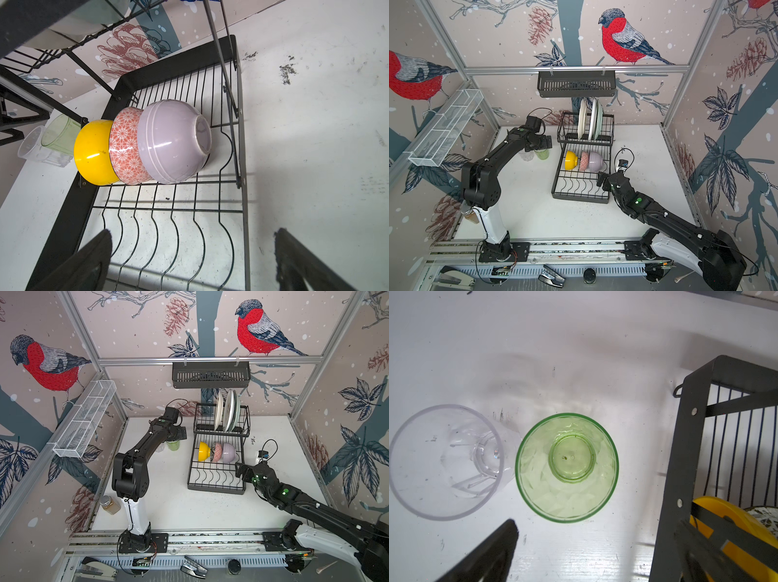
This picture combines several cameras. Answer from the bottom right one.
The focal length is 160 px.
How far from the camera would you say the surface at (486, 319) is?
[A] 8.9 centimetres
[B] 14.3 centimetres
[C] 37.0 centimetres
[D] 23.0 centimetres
D
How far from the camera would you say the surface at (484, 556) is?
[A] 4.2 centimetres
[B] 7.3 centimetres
B
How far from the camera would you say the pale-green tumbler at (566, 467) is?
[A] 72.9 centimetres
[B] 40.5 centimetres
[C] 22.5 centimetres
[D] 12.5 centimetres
C
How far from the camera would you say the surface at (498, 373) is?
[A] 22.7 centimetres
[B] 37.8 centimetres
A
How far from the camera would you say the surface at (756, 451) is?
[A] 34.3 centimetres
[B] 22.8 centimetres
B
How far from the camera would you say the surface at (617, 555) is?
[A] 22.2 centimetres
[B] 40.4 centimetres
A
